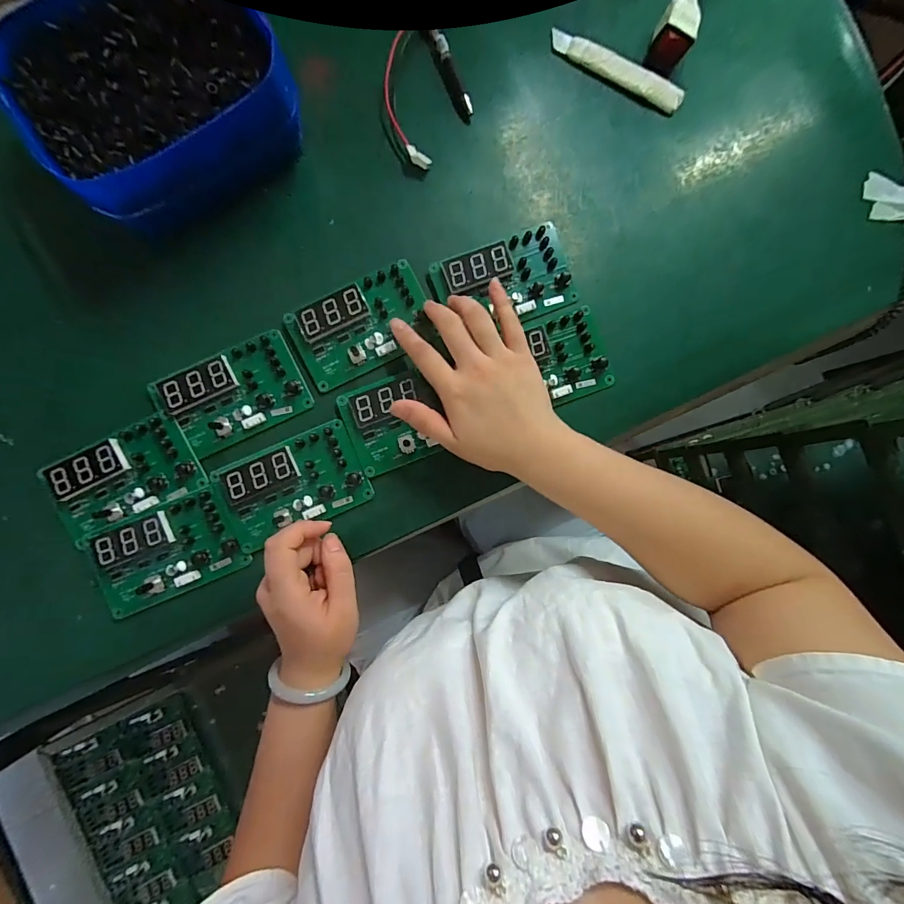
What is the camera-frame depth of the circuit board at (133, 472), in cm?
35.2
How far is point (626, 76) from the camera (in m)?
0.387
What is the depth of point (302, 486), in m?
0.349
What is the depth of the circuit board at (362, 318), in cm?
36.7
